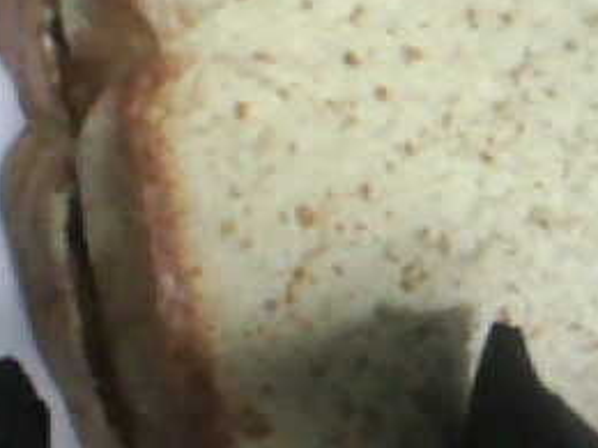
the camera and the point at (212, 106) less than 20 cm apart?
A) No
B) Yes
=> B
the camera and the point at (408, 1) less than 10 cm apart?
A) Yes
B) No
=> B
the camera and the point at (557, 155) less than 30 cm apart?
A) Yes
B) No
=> A
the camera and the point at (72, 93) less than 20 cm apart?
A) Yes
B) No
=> A
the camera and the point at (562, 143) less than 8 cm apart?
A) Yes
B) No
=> B
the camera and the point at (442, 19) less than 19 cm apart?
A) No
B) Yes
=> B
